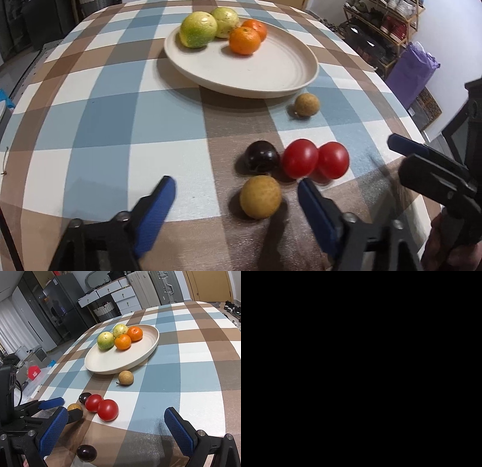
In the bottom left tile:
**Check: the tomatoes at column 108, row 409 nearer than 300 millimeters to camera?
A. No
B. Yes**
B

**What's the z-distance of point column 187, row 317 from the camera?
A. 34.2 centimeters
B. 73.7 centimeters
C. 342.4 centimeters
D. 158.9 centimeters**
A

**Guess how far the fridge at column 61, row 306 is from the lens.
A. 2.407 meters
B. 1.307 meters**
A

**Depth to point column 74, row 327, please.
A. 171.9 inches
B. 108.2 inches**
B

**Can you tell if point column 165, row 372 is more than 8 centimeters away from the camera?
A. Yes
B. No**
A

